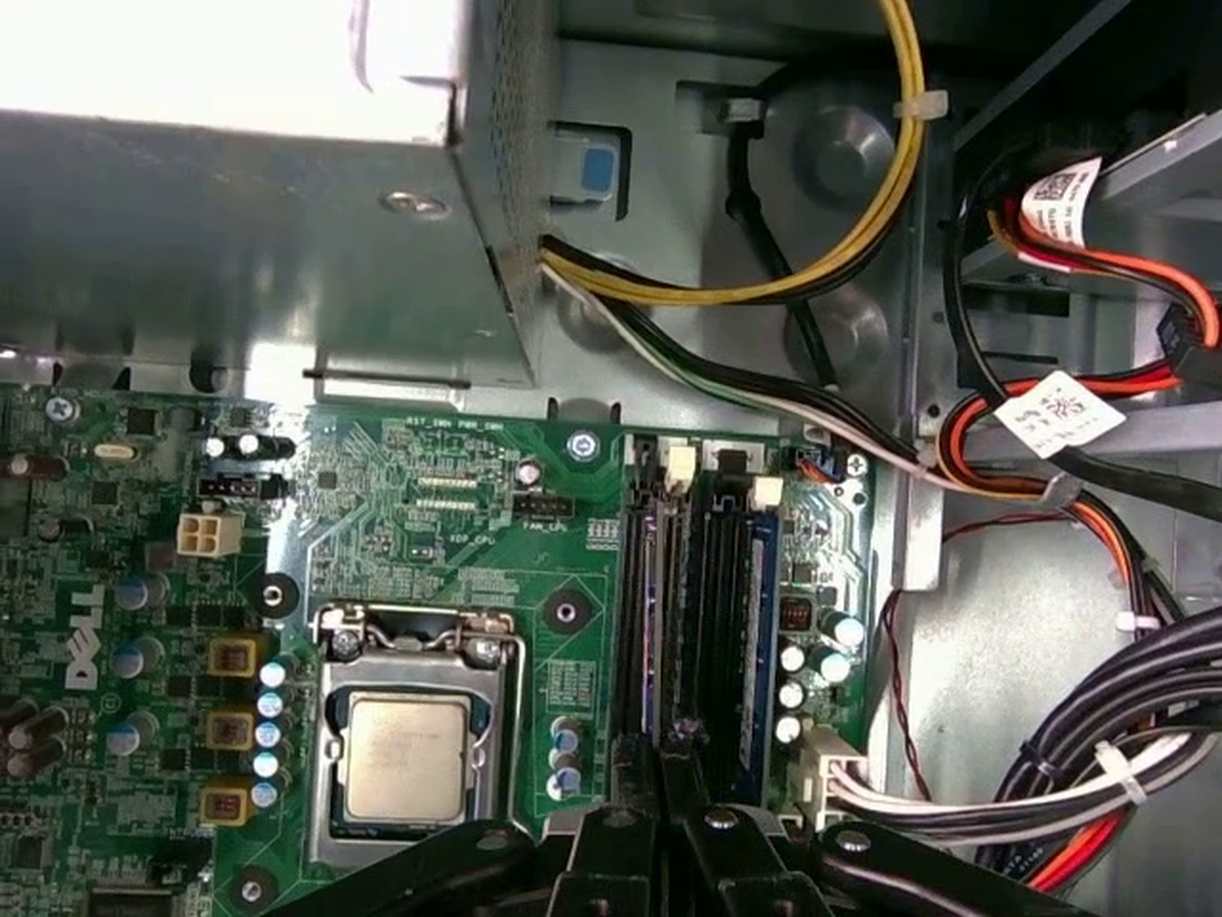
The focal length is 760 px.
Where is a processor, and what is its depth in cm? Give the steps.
Position in the image: (405, 757)
Endpoints: (404, 694), (404, 824)
Apparent size = 824 - 694 = 130 px
Real size ≈ 3.3 cm
Distance from the camera = focal length * real size / apparent size = 760 * 3.3 / 130 = 19.3 cm
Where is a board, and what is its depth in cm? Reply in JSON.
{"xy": [480, 499], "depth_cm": 19.6}
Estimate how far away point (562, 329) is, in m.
0.209
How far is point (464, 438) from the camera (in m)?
0.196
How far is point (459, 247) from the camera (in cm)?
8.2
